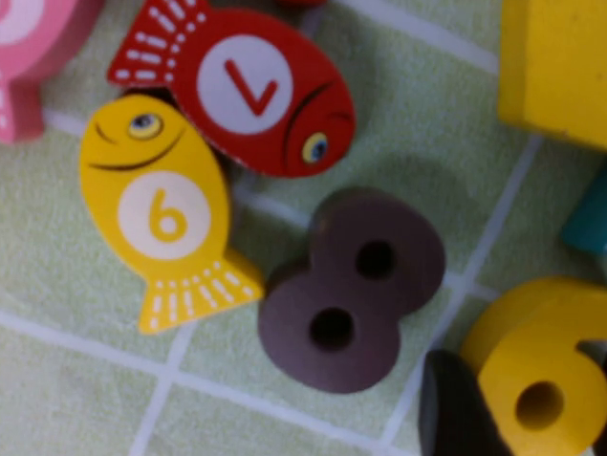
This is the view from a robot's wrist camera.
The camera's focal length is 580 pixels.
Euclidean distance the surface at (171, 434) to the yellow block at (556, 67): 4.0in
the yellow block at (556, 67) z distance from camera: 3.9in
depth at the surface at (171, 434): 4.8in
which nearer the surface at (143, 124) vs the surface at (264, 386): the surface at (143, 124)
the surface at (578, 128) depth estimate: 4.0in
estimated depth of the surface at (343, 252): 4.0in
